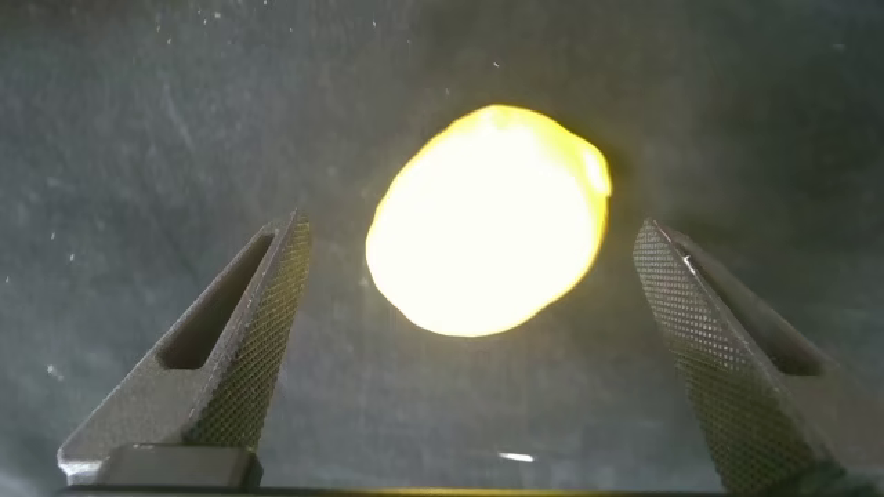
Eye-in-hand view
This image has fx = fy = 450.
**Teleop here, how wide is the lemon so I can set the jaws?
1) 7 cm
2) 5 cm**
1)

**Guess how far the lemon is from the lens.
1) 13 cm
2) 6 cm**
1)

